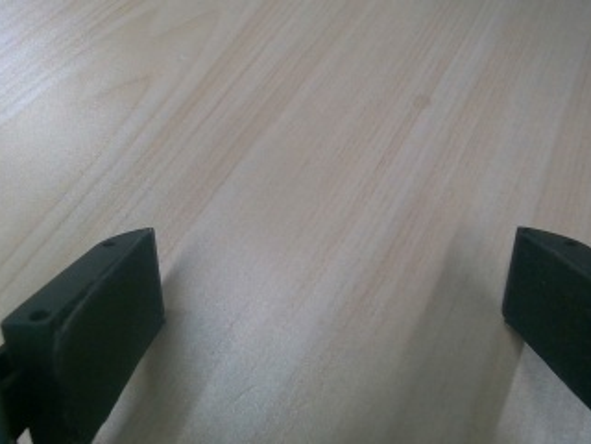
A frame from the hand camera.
Between the surface at 285,333 and the surface at 10,67, the one that comes first in depth is the surface at 285,333.
Depth comparison of the surface at 65,50 and the surface at 571,224: the farther is the surface at 65,50.
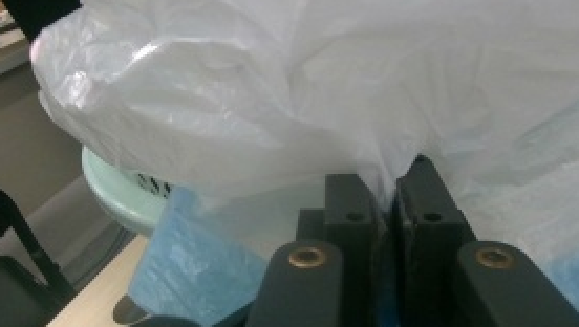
Between the surface at 215,206 and the surface at 143,53, the one that comes first in depth is the surface at 143,53.
Depth comparison of the surface at 569,252 and the surface at 82,277: the farther is the surface at 82,277.
